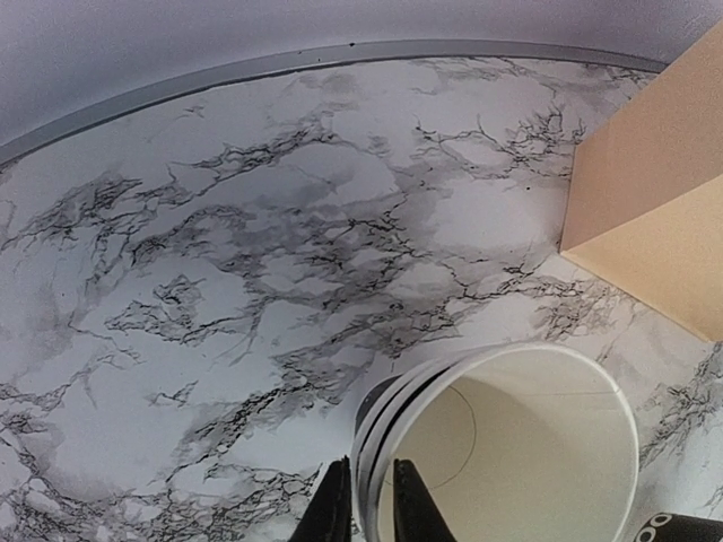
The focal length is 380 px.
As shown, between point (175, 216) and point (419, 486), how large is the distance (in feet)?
0.731

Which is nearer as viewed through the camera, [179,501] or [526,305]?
[179,501]

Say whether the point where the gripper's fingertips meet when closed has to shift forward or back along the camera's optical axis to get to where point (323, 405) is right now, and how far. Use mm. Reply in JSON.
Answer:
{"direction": "forward", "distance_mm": 124}

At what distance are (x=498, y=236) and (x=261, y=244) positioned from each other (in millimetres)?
161

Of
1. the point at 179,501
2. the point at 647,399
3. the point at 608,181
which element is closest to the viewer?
the point at 179,501

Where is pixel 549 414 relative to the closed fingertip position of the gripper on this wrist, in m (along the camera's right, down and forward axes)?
(0.066, -0.002, 0.032)

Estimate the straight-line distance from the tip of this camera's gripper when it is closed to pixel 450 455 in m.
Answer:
0.102

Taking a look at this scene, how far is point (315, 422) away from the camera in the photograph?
21.4 cm

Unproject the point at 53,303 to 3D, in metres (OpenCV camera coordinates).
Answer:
(-0.218, 0.017, 0.202)

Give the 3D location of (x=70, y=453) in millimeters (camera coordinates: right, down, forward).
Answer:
(-200, 117, 183)

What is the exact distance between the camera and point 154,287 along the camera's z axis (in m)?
0.217

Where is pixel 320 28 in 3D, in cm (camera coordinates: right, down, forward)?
(-4.0, -20.6, 26.7)

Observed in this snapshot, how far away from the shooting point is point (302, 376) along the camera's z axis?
0.219 m

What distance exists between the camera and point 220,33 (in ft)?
0.784

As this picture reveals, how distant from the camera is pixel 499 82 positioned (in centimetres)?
29.1

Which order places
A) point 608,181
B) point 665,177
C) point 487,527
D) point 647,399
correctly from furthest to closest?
point 647,399 → point 608,181 → point 665,177 → point 487,527

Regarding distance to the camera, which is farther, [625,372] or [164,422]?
[625,372]

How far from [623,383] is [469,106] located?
0.254 metres

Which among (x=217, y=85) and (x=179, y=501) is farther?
(x=217, y=85)

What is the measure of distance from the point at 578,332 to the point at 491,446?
0.461ft

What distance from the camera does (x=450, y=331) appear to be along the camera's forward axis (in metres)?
0.238

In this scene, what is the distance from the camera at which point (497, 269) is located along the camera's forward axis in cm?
25.2

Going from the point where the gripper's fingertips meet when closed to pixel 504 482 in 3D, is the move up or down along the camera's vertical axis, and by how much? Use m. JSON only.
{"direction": "down", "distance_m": 0.033}

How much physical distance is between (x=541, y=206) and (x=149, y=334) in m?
0.290

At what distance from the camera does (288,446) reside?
20.9cm

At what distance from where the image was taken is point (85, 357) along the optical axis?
19.9cm

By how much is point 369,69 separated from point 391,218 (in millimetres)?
131
